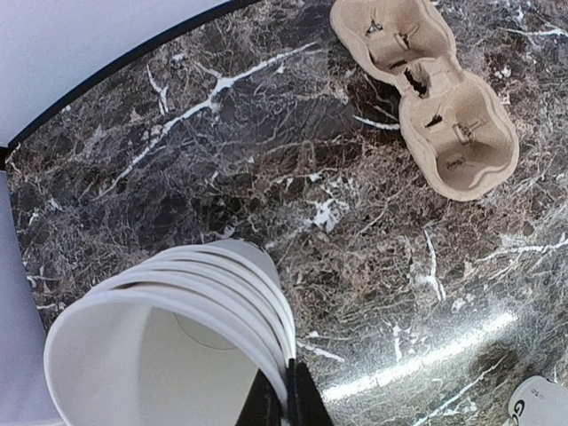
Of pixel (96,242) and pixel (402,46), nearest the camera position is pixel (402,46).
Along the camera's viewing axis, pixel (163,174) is 11.4 inches out.
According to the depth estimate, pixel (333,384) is 10.5 inches from the camera.
